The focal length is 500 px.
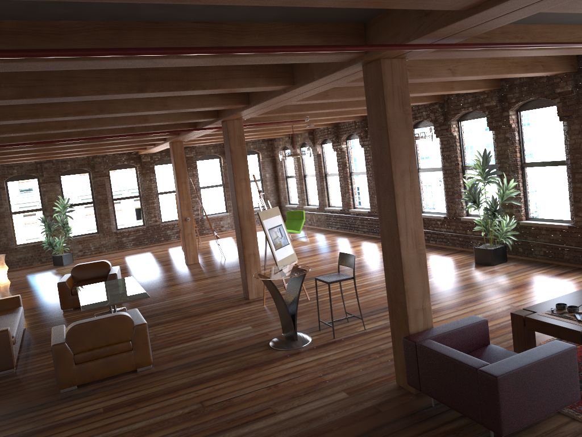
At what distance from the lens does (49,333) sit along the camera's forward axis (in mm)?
8066

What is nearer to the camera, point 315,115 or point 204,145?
point 315,115

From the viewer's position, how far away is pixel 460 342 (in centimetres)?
458

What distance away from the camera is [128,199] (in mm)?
16799

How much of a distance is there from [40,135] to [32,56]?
646 centimetres

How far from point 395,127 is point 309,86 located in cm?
149

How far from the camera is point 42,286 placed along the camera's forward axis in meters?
12.1

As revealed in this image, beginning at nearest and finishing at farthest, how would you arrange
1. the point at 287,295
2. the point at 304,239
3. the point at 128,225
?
the point at 287,295 → the point at 304,239 → the point at 128,225

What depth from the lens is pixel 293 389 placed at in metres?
5.07

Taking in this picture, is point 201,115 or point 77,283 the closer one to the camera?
point 201,115

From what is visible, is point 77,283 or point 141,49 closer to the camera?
point 141,49

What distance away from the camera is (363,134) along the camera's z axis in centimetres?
1308

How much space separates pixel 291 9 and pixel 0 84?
8.96ft

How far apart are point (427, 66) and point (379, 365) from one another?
12.3 ft

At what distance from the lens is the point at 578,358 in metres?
4.94

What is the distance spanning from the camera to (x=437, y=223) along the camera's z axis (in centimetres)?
1117

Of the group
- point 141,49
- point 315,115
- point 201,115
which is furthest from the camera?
point 315,115

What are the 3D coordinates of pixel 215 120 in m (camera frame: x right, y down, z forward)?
(-1.28, -1.27, 8.55)

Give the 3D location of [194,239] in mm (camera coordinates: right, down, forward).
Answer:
(-2441, 1109, 12681)

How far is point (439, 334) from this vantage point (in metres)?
4.49

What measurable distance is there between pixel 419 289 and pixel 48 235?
14183mm

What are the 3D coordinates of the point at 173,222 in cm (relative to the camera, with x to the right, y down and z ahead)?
(-403, 94, 1728)

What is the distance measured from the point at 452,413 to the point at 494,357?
24.5 inches
